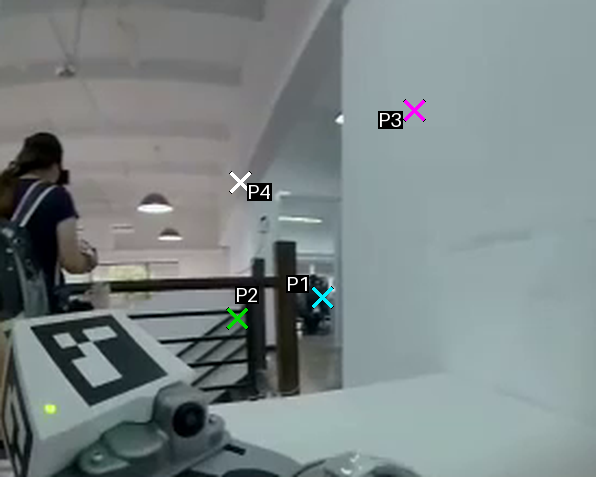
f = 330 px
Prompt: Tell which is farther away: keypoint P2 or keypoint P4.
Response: keypoint P4

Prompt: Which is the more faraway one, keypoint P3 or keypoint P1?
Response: keypoint P1

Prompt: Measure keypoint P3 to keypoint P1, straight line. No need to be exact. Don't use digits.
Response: sixteen feet

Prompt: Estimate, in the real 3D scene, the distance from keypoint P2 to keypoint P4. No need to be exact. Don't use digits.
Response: six feet

